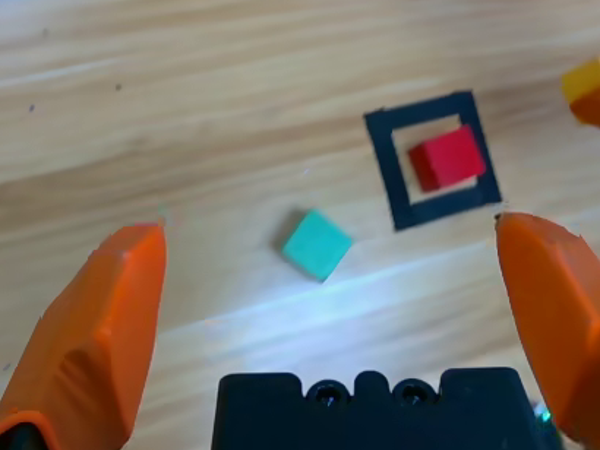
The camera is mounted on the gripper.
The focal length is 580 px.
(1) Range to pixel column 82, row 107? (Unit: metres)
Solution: 0.444
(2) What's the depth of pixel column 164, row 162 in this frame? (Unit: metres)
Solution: 0.451
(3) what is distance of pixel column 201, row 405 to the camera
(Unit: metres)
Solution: 0.442
